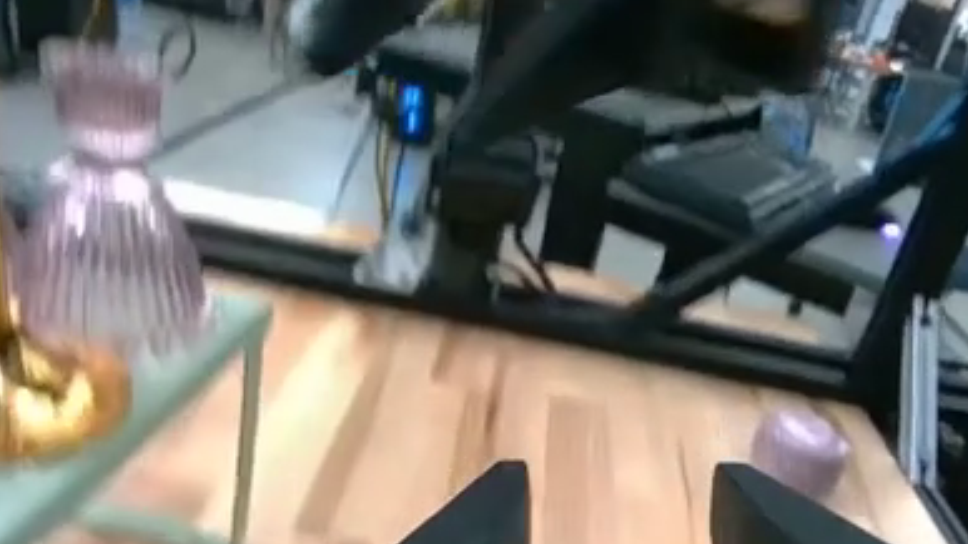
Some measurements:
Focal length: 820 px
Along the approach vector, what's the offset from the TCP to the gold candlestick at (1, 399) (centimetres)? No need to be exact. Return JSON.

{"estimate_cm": 11}

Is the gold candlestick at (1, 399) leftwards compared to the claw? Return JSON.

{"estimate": true}

